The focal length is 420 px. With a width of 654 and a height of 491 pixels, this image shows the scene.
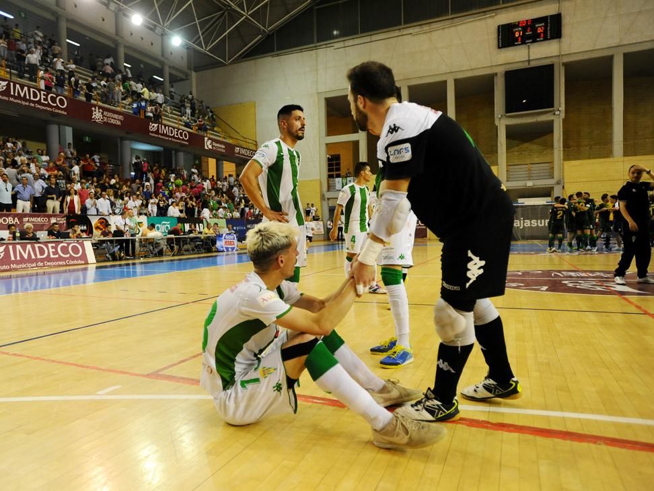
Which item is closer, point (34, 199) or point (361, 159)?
point (34, 199)

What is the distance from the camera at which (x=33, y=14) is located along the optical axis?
2101 cm

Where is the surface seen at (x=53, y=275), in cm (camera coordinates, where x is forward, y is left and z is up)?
(993, 649, -70)

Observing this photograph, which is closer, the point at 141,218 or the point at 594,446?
the point at 594,446

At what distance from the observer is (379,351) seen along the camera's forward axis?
11.2ft

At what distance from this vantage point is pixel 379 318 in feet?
15.5

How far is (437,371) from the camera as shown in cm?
220

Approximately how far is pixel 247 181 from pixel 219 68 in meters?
31.0

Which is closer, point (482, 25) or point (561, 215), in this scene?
point (561, 215)

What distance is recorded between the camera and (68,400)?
2.55 meters

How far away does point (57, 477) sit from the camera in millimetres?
1730

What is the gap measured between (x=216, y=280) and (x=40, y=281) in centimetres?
376

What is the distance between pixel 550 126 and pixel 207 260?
849 inches

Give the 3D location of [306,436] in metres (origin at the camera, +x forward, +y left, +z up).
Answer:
(2.05, 0.10, -0.93)

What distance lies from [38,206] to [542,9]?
25.7m

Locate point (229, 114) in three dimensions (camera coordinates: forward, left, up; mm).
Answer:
(30711, 7180, 9616)

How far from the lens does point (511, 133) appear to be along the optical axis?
1019 inches

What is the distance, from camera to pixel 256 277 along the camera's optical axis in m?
2.05

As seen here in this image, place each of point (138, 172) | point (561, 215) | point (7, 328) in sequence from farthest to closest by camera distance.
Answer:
point (138, 172) → point (561, 215) → point (7, 328)

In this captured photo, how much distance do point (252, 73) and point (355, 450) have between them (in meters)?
31.1

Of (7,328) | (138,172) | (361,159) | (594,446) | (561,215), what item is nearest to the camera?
(594,446)

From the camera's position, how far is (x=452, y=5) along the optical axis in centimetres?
2459

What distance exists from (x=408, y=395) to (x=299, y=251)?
141 centimetres
